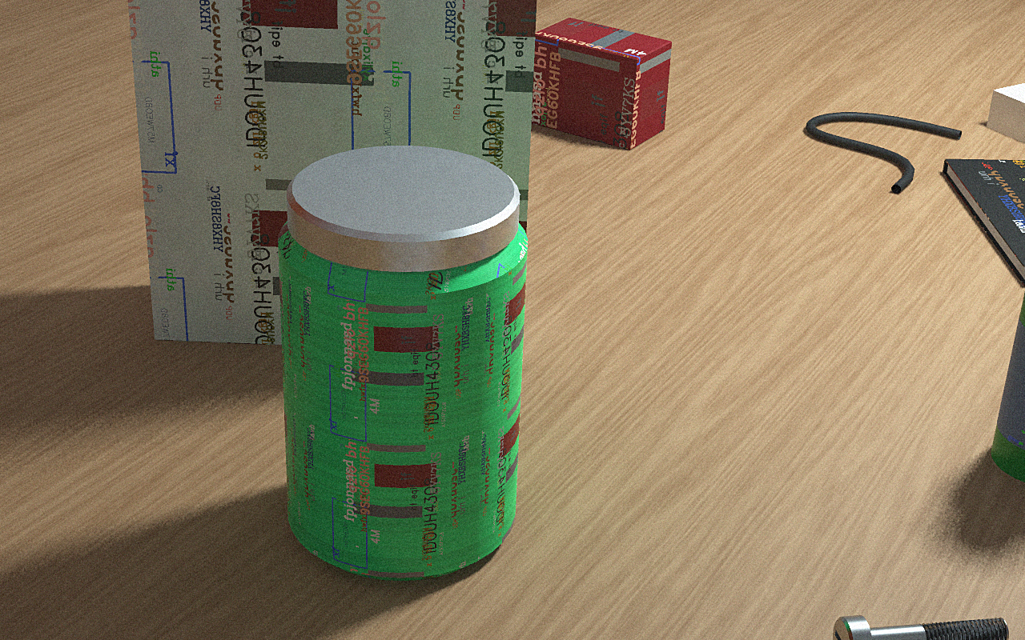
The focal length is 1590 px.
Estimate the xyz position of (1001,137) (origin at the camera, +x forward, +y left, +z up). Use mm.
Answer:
(1029, -315, 118)

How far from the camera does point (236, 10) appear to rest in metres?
0.68

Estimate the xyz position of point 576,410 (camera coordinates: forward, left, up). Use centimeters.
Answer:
(71.1, -2.8, -4.0)

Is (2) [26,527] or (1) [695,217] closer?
(2) [26,527]

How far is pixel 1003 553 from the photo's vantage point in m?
0.63

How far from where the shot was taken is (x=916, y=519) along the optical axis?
0.65 metres

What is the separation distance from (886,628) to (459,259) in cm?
19.9

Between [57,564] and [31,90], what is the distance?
52.3 cm

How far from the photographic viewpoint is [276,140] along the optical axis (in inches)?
27.67

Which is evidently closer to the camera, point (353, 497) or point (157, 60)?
point (353, 497)

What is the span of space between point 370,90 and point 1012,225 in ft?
1.29

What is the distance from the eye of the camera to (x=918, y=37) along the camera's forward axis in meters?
1.21

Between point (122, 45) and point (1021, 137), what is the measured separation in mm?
615

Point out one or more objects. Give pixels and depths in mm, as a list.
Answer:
- box (600, 82): 977 mm

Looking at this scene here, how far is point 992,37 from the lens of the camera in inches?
47.83

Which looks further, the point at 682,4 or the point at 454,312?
the point at 682,4

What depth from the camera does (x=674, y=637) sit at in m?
0.57

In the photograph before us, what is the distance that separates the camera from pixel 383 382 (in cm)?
55.0
